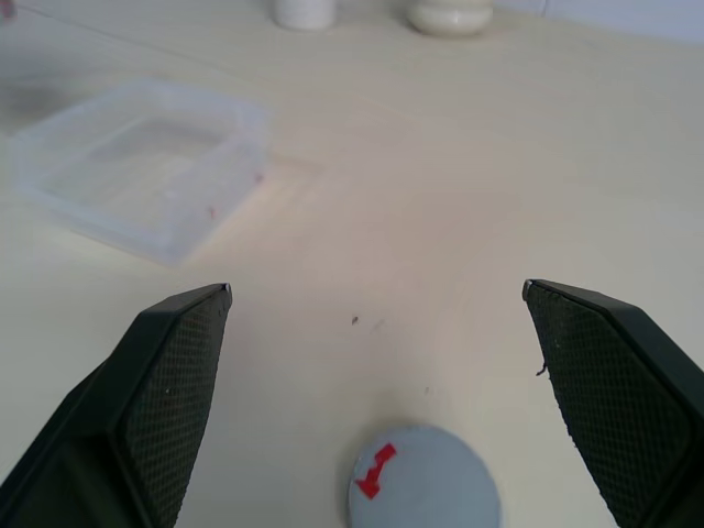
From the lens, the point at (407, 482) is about 14 centimeters away.
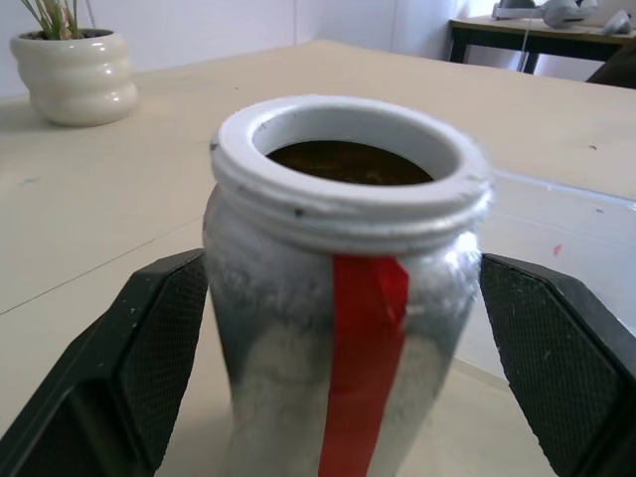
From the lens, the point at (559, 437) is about 6 centimeters away.
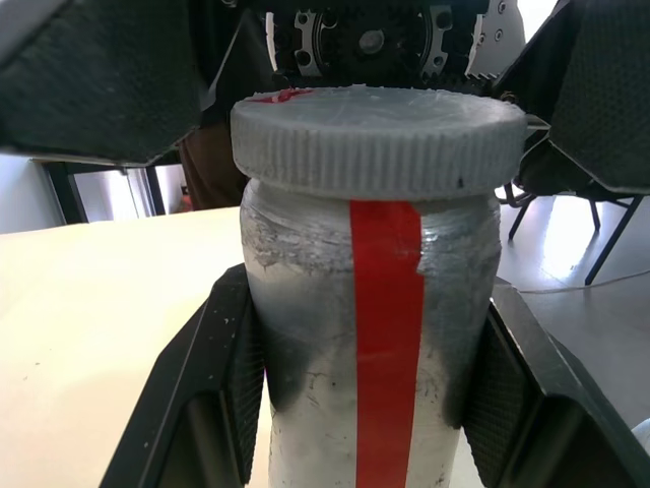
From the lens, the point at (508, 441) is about 6 centimeters away.
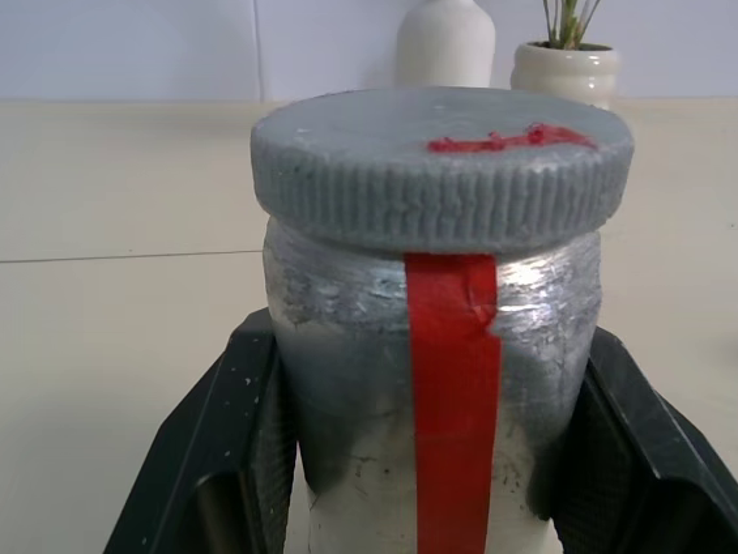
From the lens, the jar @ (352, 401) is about 6 centimeters away.
